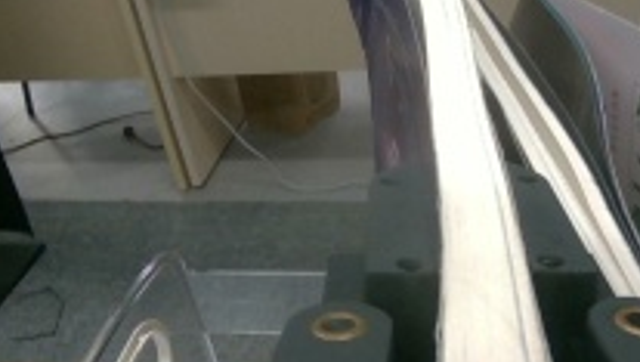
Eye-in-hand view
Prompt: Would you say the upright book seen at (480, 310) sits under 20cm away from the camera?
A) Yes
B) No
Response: A)

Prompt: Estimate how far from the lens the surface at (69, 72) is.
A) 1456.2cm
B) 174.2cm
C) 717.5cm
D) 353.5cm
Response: B)

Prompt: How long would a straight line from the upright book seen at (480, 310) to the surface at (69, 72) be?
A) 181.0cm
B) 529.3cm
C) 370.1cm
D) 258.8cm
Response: A)

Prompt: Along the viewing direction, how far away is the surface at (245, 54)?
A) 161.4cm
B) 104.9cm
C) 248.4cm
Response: A)

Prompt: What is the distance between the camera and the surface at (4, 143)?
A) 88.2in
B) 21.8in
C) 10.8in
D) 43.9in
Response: A)

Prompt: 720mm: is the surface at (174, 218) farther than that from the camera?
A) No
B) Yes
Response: B)

